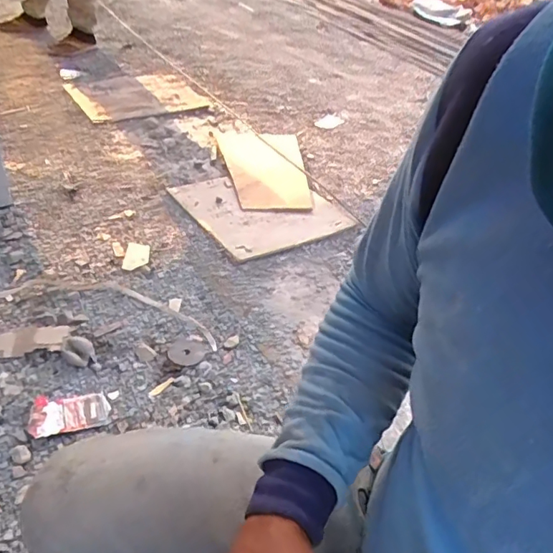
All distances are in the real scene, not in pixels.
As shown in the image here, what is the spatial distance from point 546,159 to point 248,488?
42.0cm

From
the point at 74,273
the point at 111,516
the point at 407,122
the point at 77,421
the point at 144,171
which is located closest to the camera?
the point at 111,516

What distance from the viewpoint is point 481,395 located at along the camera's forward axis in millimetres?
238

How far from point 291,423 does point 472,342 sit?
0.610 ft

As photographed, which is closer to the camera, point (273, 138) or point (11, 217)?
point (11, 217)

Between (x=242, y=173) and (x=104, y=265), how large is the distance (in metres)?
0.556

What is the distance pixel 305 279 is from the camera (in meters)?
1.262

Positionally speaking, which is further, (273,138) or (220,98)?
(220,98)

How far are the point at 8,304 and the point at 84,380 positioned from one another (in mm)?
273

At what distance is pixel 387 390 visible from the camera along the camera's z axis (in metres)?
0.421

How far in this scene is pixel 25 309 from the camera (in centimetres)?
108.4

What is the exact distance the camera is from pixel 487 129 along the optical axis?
237 mm

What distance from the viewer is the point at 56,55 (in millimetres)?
2512

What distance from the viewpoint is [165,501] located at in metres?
0.478

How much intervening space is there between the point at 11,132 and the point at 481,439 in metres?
1.884

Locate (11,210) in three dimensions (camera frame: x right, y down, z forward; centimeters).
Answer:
(-68.2, -17.0, 135.6)

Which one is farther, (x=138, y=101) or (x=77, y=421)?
(x=138, y=101)

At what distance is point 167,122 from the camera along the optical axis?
1953mm

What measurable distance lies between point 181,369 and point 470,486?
0.793 metres

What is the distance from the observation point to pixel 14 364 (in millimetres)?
971

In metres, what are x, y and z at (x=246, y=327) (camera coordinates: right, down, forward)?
(-0.064, 0.107, 1.108)

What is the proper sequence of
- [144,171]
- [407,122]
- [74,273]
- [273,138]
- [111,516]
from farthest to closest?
[407,122]
[273,138]
[144,171]
[74,273]
[111,516]

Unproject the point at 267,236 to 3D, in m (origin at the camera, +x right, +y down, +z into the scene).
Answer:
(-0.023, -0.103, 1.370)
